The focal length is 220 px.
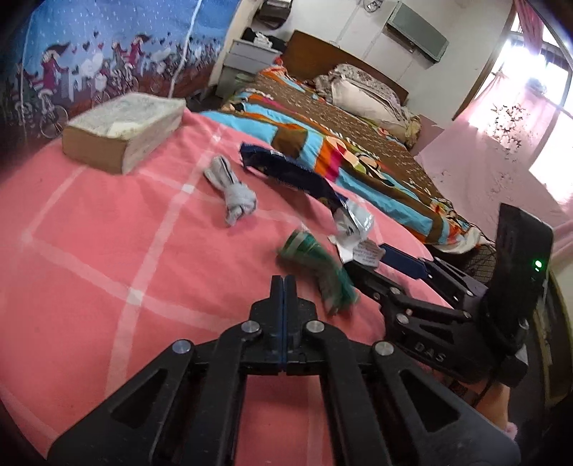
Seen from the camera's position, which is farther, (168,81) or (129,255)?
(168,81)

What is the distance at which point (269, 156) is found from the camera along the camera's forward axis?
198 millimetres

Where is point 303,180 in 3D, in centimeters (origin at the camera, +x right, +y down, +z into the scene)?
(1.9, -4.5, 19.9)

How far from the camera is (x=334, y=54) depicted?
1652mm

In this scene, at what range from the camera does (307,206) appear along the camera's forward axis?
0.216 meters

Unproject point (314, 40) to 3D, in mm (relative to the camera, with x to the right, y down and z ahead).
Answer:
(319, -1879, 1580)

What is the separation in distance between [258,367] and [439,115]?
2.300 m

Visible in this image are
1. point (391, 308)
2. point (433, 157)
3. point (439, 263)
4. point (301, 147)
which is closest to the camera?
point (391, 308)

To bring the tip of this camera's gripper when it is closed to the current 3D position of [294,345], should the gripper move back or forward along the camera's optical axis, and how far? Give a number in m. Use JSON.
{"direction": "back", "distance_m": 0.056}

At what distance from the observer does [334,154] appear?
536mm

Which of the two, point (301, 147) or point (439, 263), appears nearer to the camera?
point (439, 263)

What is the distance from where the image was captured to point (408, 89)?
1.862 metres

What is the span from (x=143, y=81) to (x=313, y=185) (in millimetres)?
864

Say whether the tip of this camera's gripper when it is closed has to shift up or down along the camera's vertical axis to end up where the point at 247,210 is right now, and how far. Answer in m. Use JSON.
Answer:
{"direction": "up", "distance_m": 0.048}

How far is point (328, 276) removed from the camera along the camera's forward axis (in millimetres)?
149

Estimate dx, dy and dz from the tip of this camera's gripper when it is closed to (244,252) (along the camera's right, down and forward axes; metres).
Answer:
(-0.026, -0.019, 0.017)

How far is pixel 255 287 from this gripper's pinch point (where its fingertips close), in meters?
0.017

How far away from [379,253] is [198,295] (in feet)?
0.459

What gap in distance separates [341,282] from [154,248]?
12.3cm

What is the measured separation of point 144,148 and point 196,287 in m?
0.138

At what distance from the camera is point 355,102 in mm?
1545

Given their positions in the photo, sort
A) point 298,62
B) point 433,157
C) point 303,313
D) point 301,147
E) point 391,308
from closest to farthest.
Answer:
point 303,313 → point 391,308 → point 301,147 → point 433,157 → point 298,62

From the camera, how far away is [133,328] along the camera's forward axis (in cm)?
8.4

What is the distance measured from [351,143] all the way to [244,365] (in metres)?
1.027

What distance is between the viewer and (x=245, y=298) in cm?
12.6

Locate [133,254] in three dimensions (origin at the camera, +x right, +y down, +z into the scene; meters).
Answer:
(-0.089, 0.015, 0.110)

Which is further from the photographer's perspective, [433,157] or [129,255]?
[433,157]
